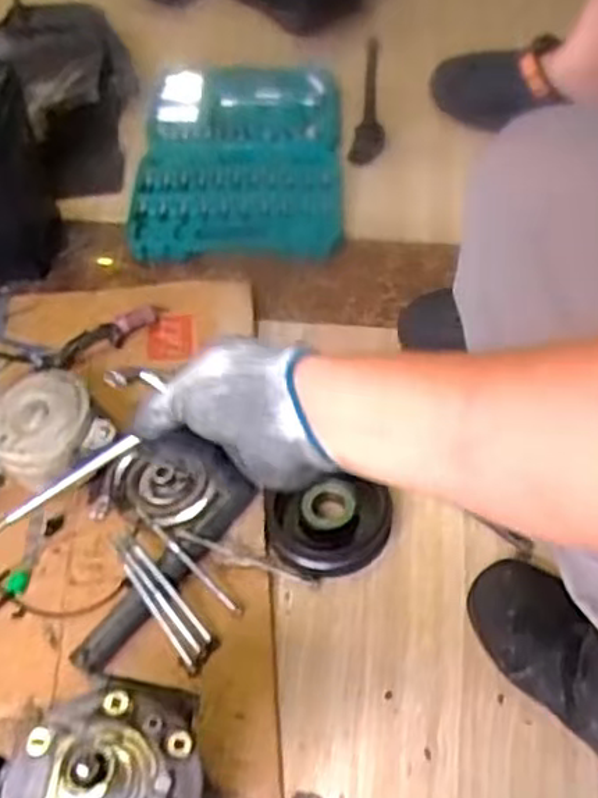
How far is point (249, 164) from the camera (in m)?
1.11
